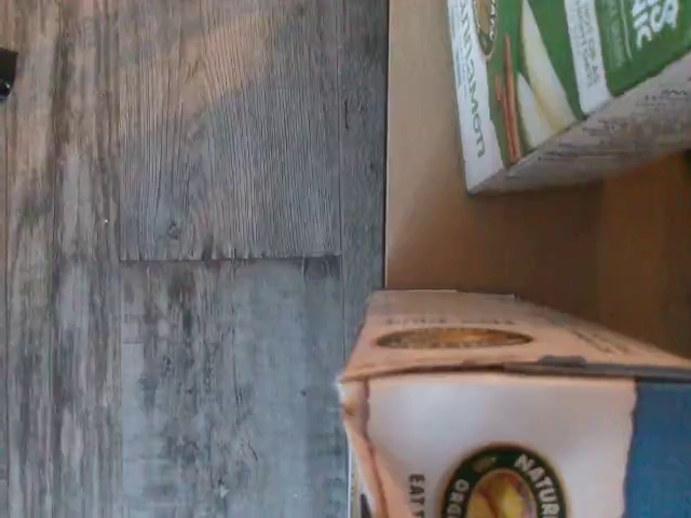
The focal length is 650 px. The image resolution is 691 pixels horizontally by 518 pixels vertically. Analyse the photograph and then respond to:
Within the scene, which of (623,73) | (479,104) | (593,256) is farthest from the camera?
(593,256)

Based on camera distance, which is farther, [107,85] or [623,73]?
[107,85]

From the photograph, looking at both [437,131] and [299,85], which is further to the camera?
[299,85]

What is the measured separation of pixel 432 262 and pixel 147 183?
0.616 ft

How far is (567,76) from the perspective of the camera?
157 millimetres

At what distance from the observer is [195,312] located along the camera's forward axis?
1.272 feet

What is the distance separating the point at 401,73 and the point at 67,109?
0.212 meters

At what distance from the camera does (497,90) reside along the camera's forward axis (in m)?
0.218

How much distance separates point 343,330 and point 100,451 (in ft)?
0.527

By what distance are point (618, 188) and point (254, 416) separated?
0.235 m

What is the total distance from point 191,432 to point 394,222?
0.601 ft

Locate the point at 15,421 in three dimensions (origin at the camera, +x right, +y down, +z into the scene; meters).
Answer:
(-0.202, 0.090, 0.391)

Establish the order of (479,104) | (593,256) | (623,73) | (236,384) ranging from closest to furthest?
(623,73), (479,104), (593,256), (236,384)

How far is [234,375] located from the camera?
0.387 metres

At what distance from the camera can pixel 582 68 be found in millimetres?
148

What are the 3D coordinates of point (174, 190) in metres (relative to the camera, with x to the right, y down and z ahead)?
(-0.108, -0.048, 0.389)

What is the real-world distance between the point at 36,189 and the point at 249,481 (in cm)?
21.6

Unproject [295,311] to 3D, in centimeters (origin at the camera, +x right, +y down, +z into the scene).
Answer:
(-3.5, 2.4, 38.6)

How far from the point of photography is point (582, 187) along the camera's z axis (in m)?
0.303

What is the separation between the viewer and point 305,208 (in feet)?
1.271

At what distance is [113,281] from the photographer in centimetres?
38.9

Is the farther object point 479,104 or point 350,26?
point 350,26

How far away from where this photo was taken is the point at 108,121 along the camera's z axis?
0.392 meters
